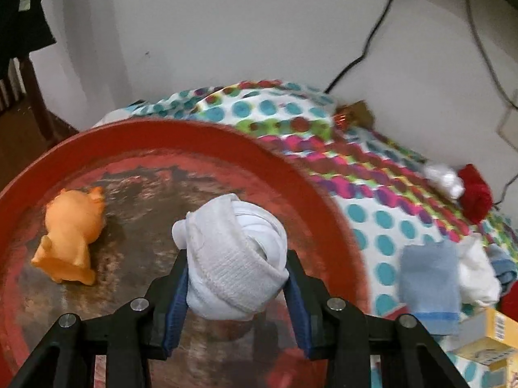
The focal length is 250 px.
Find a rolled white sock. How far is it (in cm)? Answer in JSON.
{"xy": [234, 258], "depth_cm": 9.2}
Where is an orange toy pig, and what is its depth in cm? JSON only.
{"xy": [72, 237], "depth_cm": 14.8}
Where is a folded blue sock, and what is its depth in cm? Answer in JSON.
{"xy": [430, 287], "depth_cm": 15.3}
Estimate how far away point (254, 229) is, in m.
0.10
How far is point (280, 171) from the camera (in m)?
0.23
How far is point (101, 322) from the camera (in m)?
0.07
